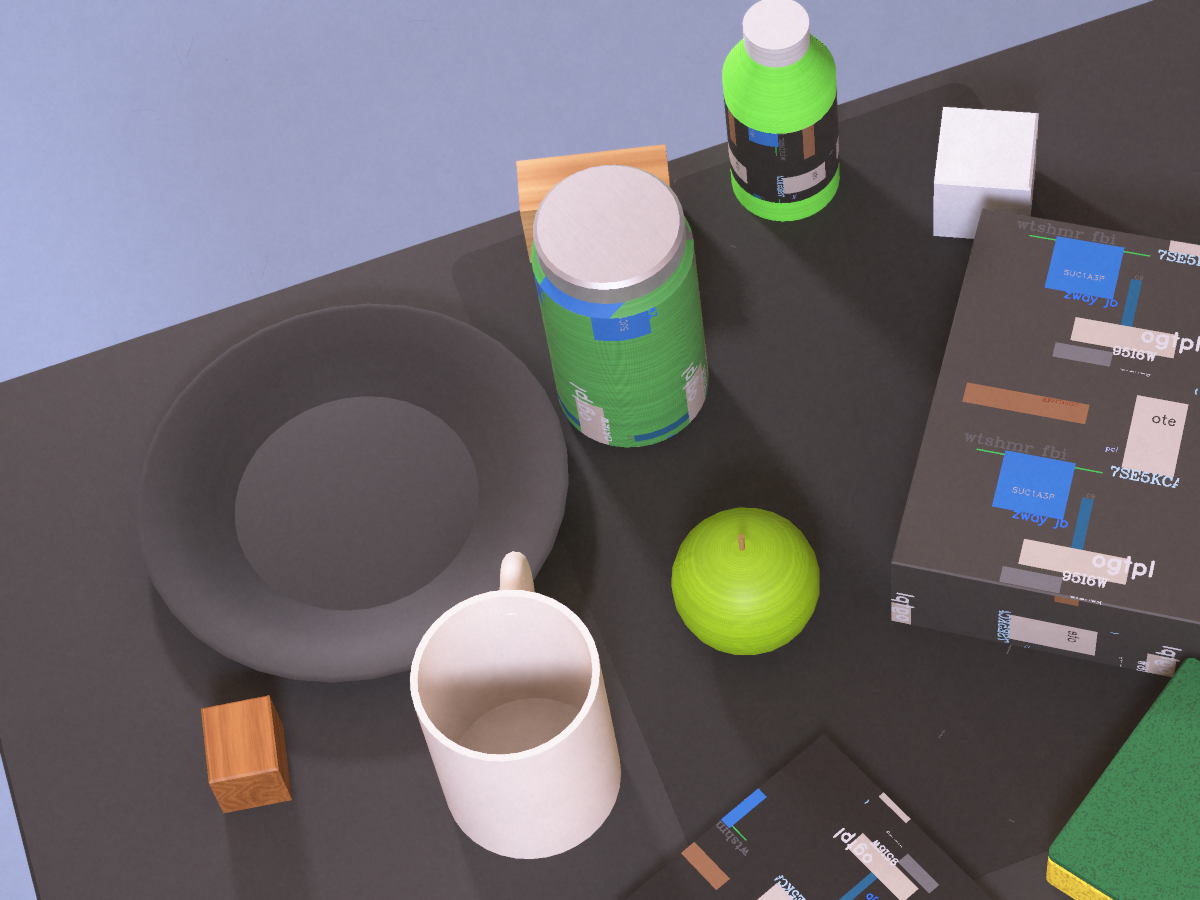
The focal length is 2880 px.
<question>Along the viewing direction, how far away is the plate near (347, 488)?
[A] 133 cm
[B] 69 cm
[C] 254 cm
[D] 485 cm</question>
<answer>[A] 133 cm</answer>
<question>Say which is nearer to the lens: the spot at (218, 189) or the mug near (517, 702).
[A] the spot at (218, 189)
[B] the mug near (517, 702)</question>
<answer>[B] the mug near (517, 702)</answer>
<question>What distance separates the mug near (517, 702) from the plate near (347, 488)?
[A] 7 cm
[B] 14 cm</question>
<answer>[B] 14 cm</answer>
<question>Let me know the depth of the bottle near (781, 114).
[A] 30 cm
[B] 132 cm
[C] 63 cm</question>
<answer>[B] 132 cm</answer>
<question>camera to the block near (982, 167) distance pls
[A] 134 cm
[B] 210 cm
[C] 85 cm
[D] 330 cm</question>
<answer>[A] 134 cm</answer>
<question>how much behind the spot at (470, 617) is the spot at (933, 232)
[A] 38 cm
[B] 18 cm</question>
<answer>[B] 18 cm</answer>
